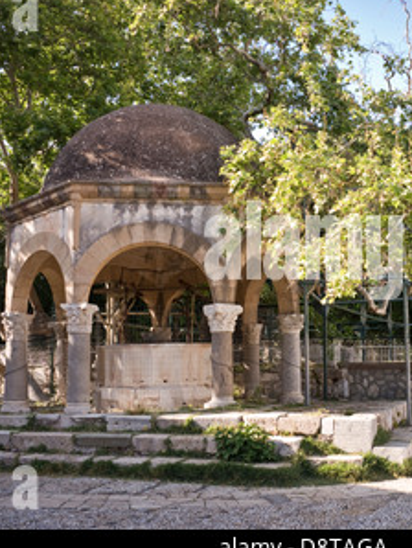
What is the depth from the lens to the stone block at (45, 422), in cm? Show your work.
Edges: (31, 420), (63, 420)
Real span across the line of sight ≈ 46.2 cm
Span in the image = 63 − 31 = 32 px
Focal length ≈ 680 px
Depth = focal length × real span / span in the image = 680 × 46.2 / 32 = 981.8 cm
